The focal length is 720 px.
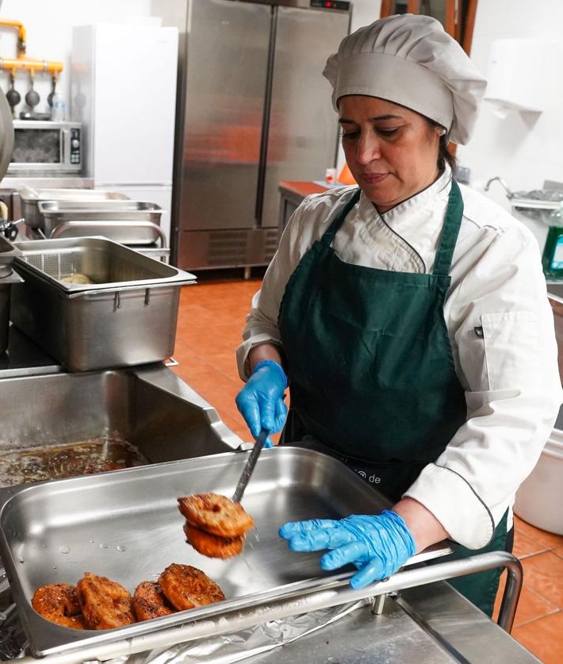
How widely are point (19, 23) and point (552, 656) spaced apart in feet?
17.9

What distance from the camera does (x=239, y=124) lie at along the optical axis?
592 cm

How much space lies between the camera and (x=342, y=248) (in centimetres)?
156

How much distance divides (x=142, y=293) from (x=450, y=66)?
3.04 feet

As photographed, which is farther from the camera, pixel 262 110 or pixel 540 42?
pixel 262 110

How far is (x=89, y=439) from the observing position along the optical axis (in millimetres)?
1888

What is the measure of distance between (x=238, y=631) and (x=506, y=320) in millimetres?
672

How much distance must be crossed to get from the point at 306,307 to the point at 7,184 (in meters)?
3.86

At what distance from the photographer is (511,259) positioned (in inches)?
51.3

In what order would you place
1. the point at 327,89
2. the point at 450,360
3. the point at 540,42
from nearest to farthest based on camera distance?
the point at 450,360 → the point at 540,42 → the point at 327,89

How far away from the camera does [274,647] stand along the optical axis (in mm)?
1010

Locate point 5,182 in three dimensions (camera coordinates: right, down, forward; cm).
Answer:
(-187, -102, 485)

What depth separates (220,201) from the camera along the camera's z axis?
6050 millimetres

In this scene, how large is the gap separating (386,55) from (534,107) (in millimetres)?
3458

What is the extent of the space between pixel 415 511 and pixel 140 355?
0.98 meters

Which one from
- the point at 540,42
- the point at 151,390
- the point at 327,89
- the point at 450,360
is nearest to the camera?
the point at 450,360

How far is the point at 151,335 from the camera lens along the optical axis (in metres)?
1.90

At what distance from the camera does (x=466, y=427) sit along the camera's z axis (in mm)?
1223

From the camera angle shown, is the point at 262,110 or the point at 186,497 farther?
the point at 262,110

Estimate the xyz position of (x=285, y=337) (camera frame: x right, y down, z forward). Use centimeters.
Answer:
(1, 1, 163)

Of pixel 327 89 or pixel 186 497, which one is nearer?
pixel 186 497

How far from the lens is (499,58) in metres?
4.32

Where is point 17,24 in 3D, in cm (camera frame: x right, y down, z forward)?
(-201, -234, 545)
